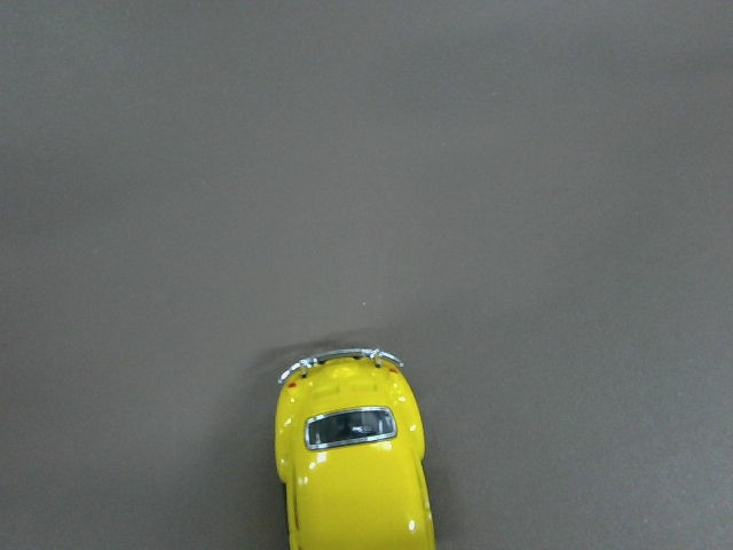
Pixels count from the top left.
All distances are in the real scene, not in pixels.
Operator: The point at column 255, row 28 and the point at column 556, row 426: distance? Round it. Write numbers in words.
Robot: twenty centimetres
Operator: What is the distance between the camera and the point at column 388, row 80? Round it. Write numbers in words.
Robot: twenty-two centimetres
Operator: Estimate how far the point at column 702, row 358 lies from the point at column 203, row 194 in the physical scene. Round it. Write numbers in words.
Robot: twenty centimetres
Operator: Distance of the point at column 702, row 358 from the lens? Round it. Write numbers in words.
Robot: twenty centimetres
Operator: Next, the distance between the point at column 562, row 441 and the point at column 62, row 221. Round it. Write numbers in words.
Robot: twenty centimetres
